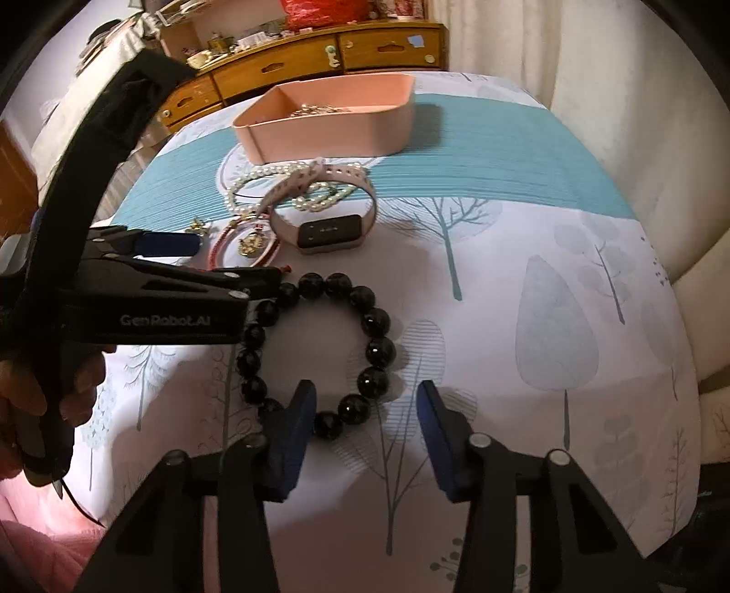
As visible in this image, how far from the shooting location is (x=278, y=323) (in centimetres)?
15.7

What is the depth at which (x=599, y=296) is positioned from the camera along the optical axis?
0.136m

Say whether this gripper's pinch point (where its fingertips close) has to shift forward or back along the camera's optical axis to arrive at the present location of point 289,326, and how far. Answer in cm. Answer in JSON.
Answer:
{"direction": "forward", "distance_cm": 2.6}

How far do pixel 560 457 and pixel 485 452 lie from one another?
0.026 m

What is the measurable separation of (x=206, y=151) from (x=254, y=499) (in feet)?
1.340

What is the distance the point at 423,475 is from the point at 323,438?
0.165 ft

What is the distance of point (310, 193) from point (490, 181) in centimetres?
14.4

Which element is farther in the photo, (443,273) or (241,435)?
(443,273)

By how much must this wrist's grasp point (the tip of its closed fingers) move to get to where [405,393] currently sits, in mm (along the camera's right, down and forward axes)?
(18, 2, 2)

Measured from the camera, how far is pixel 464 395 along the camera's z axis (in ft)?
0.415

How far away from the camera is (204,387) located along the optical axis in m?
0.145

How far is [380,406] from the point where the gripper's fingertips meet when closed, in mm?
10

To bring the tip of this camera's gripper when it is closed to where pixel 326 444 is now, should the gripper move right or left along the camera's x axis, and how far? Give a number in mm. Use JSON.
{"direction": "left", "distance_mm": 20}

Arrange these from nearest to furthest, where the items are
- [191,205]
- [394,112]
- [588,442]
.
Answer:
[588,442], [394,112], [191,205]

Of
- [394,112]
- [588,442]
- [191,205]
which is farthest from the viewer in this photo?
[191,205]

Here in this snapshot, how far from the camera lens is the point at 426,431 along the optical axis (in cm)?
10.0

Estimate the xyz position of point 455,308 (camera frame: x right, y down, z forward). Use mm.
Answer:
(49, -3, 147)

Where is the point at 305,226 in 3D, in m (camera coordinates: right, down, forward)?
(-0.040, -0.058, 0.174)

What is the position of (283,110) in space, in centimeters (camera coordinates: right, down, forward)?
(-10.5, -26.0, 27.6)

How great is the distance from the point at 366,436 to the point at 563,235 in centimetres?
18.7

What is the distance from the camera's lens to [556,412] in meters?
0.114

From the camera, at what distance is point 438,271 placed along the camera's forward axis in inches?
6.23

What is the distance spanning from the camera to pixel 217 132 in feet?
1.044

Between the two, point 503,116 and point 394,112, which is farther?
point 503,116

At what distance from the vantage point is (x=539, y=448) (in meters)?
0.108

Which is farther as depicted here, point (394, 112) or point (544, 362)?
point (394, 112)

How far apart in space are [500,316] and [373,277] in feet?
0.249
